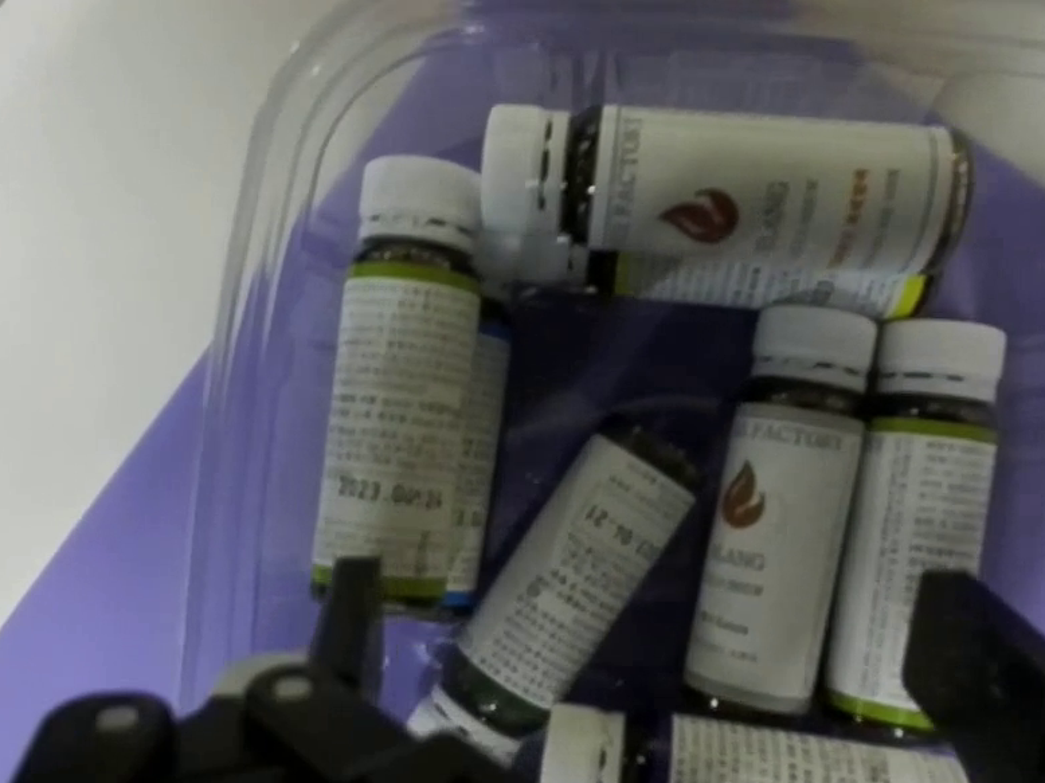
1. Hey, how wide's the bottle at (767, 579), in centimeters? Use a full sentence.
The true width of the bottle at (767, 579) is 2.3 cm.
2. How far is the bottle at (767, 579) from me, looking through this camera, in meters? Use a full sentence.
The bottle at (767, 579) is at a depth of 0.181 m.
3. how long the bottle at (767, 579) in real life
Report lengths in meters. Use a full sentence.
End to end, the bottle at (767, 579) spans about 0.075 m.
